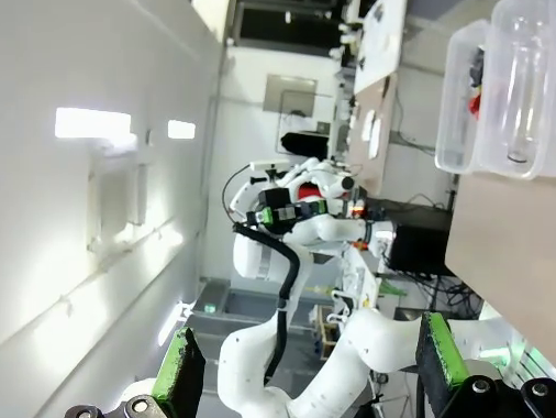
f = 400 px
> In this picture, how far from the camera is the surface at (481, 336)?
75 centimeters
> In this picture, how far from the camera is the surface at (546, 206)?
58 centimeters
> In this picture, how far from the camera is the surface at (524, 294)?
61 centimeters
> In this picture, how far from the camera is the surface at (376, 259)?
177 centimeters
> In this picture, how far from the camera is the surface at (475, 209)?
89 centimeters
> In this picture, how far from the camera is the surface at (504, 245)?
72 centimeters
